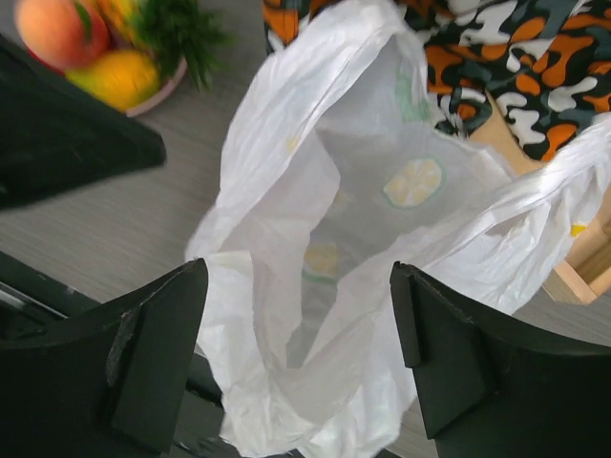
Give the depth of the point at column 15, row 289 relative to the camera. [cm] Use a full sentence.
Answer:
The point at column 15, row 289 appears at a camera distance of 44.7 centimeters.
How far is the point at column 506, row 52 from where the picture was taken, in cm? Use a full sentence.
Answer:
From the lens, the point at column 506, row 52 is about 35.1 centimeters away.
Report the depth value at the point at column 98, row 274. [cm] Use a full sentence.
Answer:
From the lens, the point at column 98, row 274 is about 44.6 centimeters away.
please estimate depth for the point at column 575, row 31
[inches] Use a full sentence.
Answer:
The point at column 575, row 31 is at a depth of 14.4 inches.
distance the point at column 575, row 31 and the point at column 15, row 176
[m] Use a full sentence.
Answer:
The direct distance between the point at column 575, row 31 and the point at column 15, row 176 works out to 0.475 meters.
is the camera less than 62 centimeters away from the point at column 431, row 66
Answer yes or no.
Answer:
Yes
